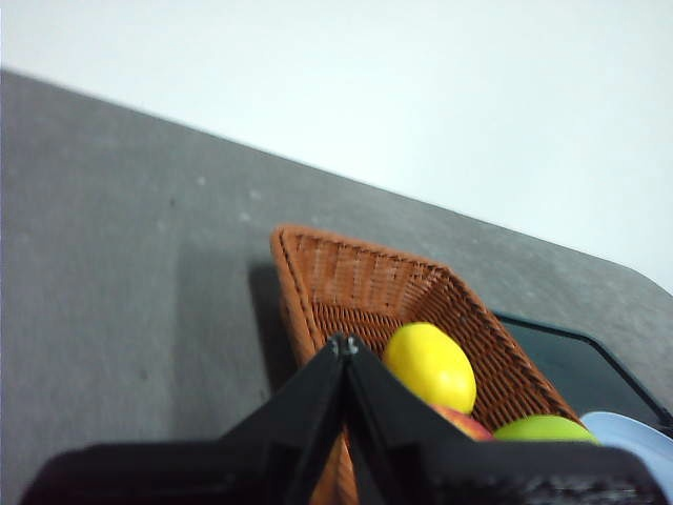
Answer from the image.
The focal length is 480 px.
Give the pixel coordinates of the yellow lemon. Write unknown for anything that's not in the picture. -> [427, 364]
